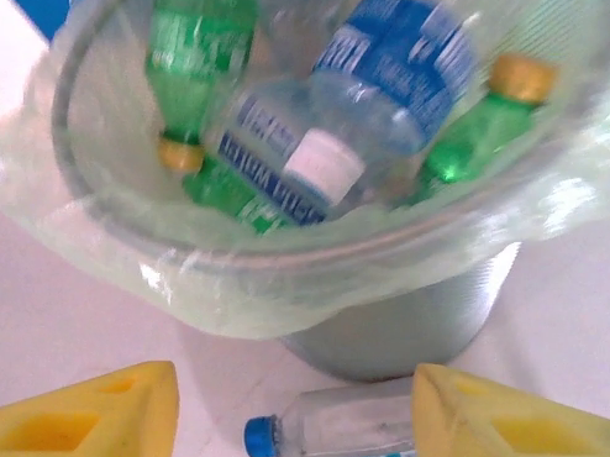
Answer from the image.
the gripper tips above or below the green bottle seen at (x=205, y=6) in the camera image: Below.
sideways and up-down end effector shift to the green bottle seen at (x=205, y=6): Left by 4.9 cm; up by 5.5 cm.
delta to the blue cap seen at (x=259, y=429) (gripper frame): Left by 2.5 cm; down by 23.9 cm; forward by 18.5 cm.
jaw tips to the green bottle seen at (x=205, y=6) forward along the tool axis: 21.8 cm.
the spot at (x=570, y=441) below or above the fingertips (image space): Below.
